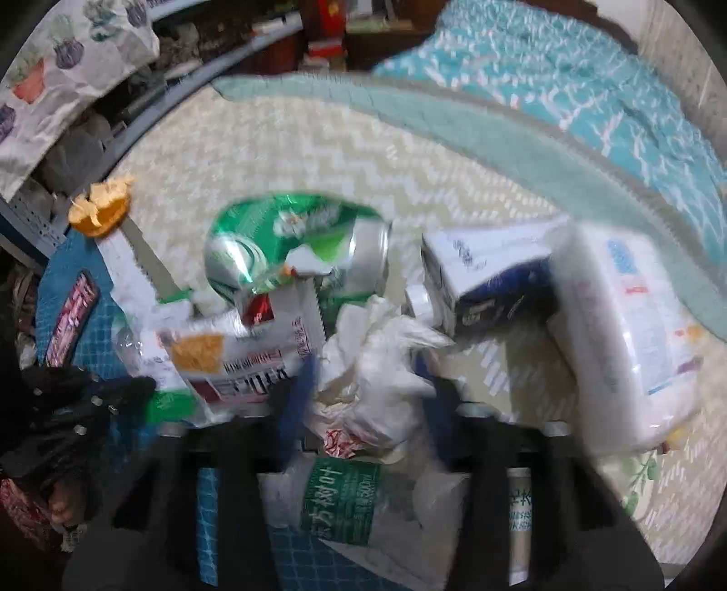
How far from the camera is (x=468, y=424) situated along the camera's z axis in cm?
7.4

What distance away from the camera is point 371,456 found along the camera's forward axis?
108 mm

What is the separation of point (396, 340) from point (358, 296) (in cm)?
4.0

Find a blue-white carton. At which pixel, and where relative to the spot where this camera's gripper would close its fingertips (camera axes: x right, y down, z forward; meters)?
(486, 277), offset (0.058, -0.044, -0.003)

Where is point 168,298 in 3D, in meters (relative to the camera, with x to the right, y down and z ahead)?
(-0.153, 0.004, 0.183)

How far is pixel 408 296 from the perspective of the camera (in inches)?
6.18

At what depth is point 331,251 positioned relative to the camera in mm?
137

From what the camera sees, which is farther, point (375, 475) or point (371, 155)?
point (371, 155)

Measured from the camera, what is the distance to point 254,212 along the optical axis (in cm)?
15.7

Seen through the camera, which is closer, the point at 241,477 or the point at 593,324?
the point at 241,477

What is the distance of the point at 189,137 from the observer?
0.327 metres

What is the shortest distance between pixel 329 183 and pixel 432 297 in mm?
148

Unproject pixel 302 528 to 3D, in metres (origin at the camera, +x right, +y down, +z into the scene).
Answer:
(-0.024, 0.092, 0.079)

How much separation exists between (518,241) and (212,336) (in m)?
0.164

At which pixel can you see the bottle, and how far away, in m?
[346,505], 0.082 m

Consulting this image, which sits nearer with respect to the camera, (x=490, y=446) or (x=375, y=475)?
(x=490, y=446)

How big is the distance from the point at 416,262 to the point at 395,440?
0.124 m

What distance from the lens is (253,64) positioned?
0.989m

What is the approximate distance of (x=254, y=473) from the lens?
0.054 metres

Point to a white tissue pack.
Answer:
(632, 337)
